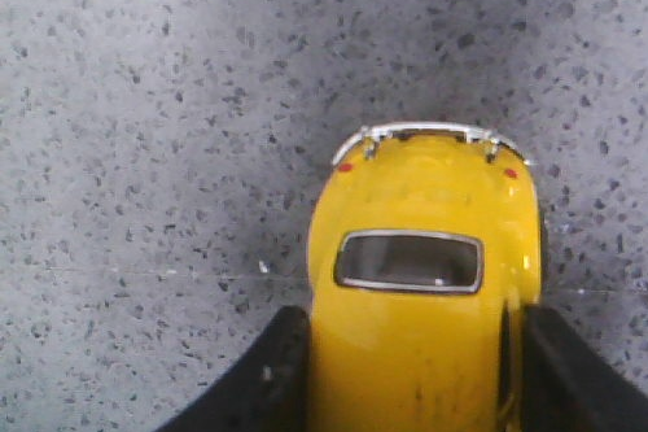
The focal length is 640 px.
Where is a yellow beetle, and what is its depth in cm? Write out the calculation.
Position in the image: (424, 252)
Opposite edges: (311, 332), (520, 332)
Size in pixels = 520 - 311 = 209 px
True size ≈ 3.4 cm
Distance from the camera = focal length * true size / size in pixels = 640 * 3.4 / 209 = 10.4 cm
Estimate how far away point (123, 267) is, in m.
0.161
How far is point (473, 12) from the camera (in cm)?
13.0
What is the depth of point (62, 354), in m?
0.170
